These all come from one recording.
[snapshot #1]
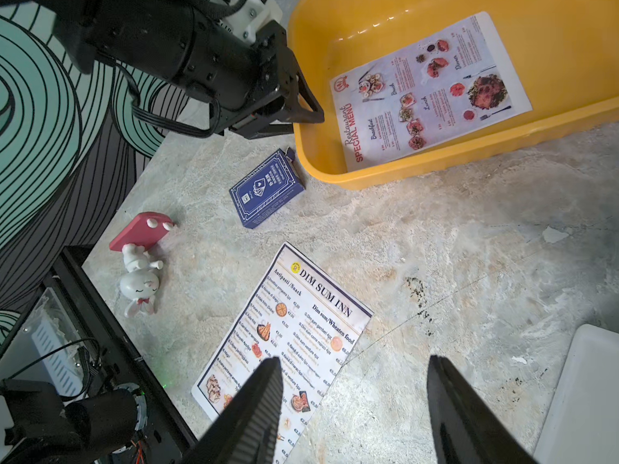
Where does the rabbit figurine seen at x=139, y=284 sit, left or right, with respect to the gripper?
Left.
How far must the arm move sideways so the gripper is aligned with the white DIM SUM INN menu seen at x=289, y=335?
Left: 7.1 centimeters.
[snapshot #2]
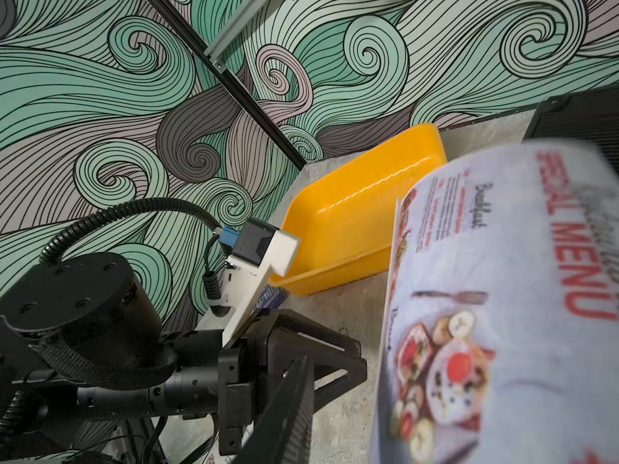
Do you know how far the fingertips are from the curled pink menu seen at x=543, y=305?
6.3 centimeters.
